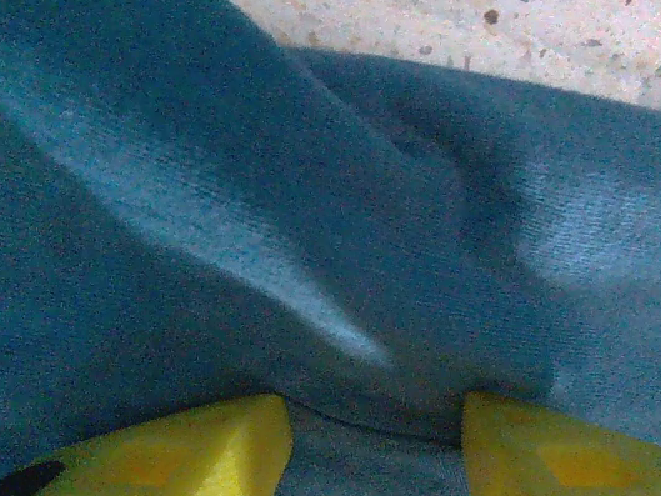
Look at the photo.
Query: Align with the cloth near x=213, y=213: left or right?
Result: left
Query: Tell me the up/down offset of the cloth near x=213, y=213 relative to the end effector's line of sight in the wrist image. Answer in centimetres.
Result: 4.3 up
